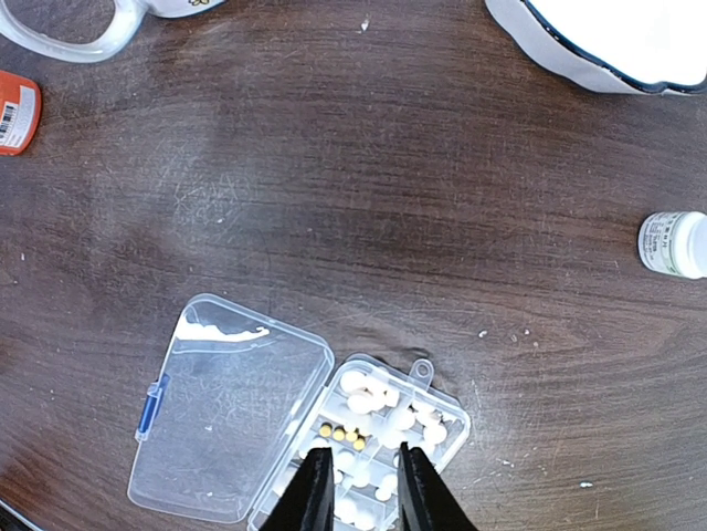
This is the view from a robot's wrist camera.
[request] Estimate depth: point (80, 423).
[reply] 18.9 cm.
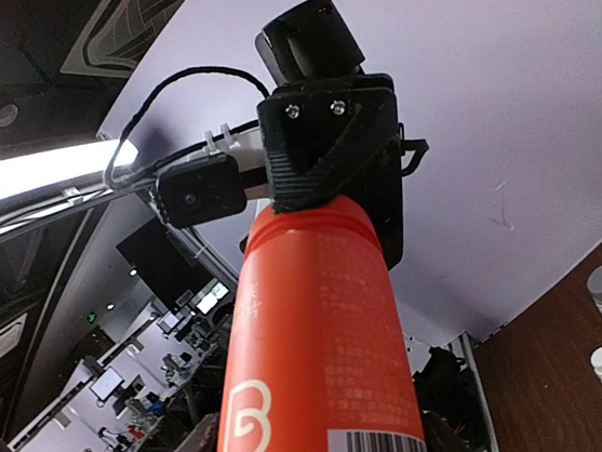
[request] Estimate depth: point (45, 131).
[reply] 220.4 cm.
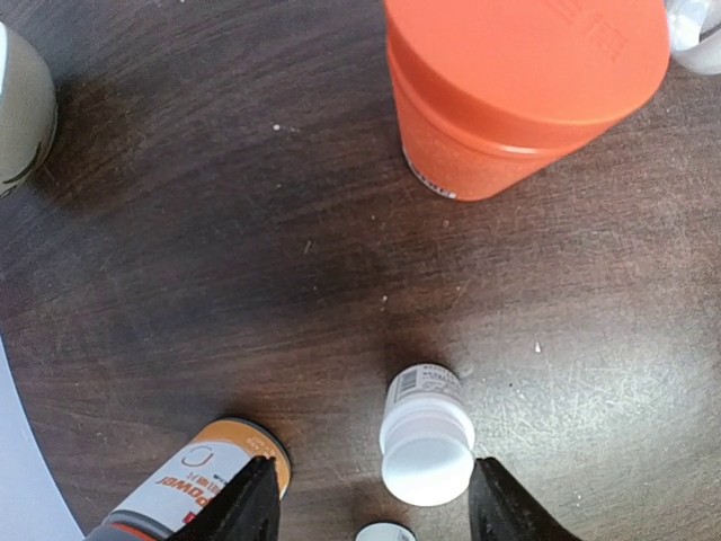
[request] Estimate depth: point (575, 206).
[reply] 14.7 cm.
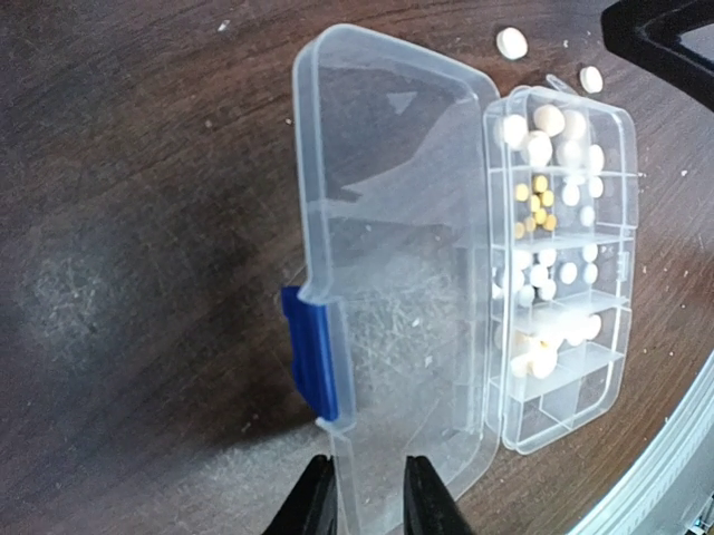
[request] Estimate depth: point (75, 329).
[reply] 8.1 cm.
